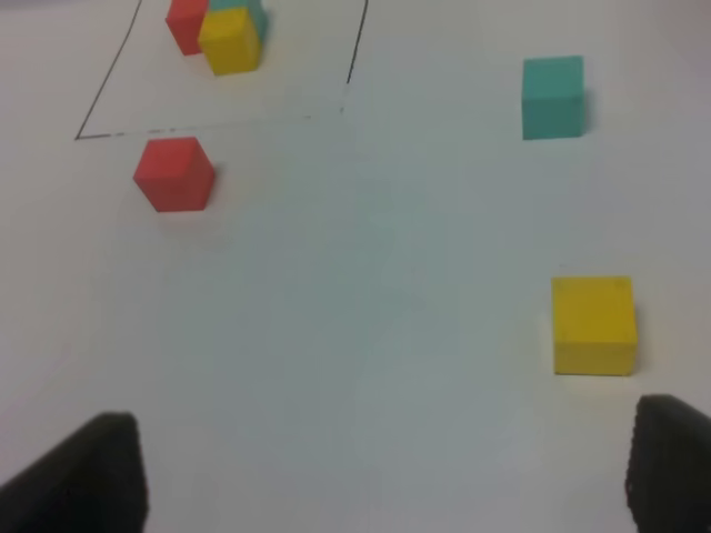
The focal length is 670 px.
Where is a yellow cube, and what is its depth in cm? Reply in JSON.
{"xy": [593, 308], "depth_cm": 34.1}
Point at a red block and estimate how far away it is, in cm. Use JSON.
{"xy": [173, 177], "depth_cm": 45.1}
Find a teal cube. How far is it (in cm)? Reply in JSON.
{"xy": [553, 80], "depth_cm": 44.2}
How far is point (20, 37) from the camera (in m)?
0.667
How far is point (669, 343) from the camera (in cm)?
35.8
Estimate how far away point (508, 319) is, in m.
0.384
